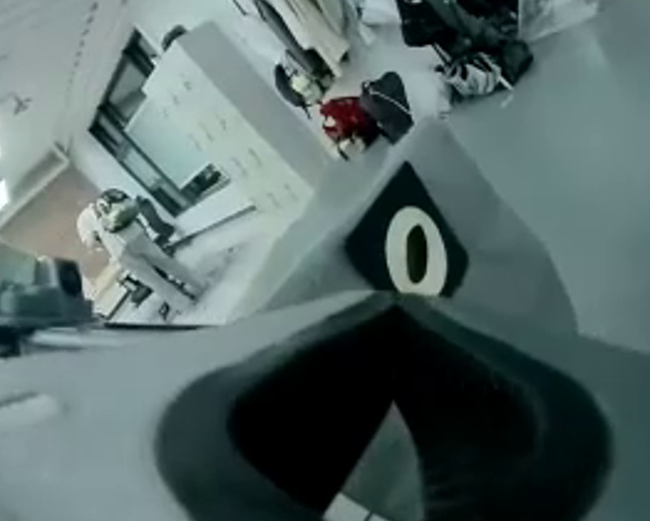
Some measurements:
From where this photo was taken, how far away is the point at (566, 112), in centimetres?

approx. 119.8 centimetres

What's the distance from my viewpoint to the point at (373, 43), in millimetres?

approx. 1950 millimetres

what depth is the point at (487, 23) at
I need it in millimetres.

approx. 1936 millimetres

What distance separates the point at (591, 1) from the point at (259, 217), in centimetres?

approx. 380.6 centimetres

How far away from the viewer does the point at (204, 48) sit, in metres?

approx. 2.658 metres

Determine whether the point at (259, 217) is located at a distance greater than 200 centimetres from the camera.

yes

